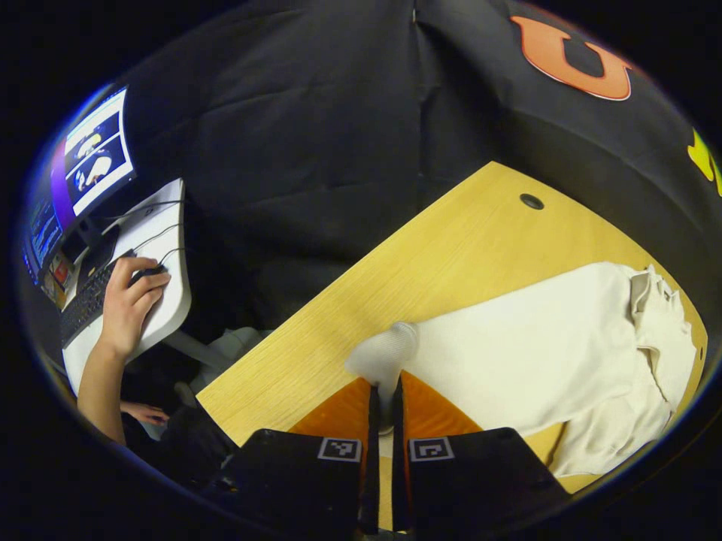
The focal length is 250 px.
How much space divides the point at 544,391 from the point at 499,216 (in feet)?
1.050

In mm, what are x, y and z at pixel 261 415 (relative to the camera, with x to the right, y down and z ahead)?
(-103, 157, 179)

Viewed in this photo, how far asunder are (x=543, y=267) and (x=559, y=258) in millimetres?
51

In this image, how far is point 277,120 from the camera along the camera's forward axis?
0.465 metres

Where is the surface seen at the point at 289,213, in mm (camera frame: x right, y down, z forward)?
(-225, -200, 702)

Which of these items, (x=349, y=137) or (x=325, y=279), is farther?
(x=325, y=279)

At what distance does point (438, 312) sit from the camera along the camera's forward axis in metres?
0.241

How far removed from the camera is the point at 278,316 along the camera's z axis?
1.080 m

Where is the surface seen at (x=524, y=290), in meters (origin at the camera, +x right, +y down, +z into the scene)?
(0.186, 0.026, 0.229)

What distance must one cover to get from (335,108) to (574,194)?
655 mm

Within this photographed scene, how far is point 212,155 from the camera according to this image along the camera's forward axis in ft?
1.563

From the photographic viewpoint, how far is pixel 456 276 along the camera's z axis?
0.271 m

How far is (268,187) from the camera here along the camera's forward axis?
612 millimetres

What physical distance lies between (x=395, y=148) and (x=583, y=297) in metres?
0.640

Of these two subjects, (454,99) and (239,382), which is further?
(454,99)

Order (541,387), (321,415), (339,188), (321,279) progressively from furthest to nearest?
(321,279)
(339,188)
(541,387)
(321,415)

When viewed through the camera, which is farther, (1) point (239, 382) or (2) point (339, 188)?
(2) point (339, 188)

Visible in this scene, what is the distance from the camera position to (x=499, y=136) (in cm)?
46.7

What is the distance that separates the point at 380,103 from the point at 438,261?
536mm

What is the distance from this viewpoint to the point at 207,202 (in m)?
0.577

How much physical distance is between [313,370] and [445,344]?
126 mm

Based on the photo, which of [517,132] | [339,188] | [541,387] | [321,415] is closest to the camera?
[321,415]

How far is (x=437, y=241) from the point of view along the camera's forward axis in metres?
0.313
